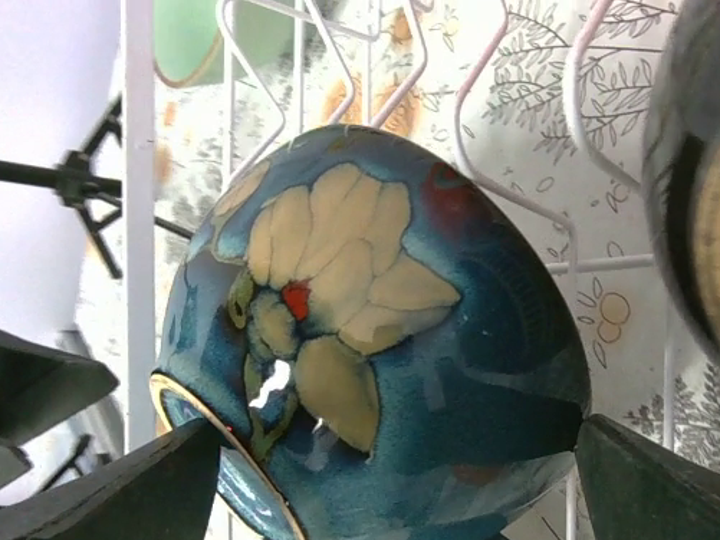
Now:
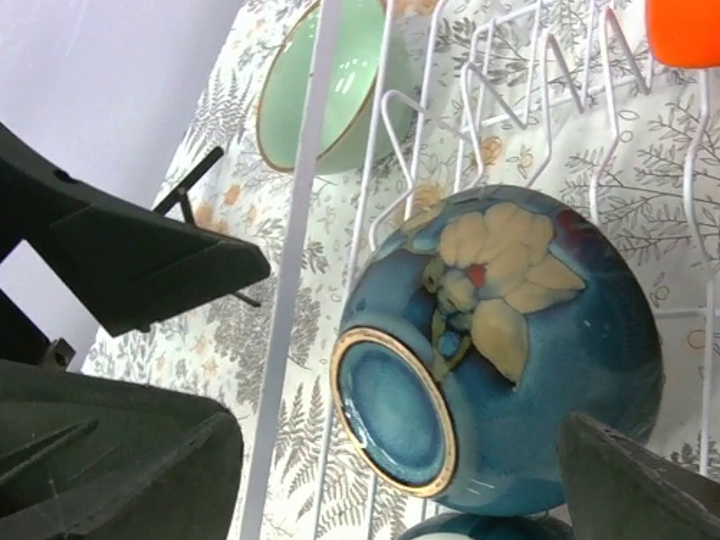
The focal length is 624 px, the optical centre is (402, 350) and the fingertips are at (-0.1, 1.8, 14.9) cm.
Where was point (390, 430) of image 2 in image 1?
[246, 492]
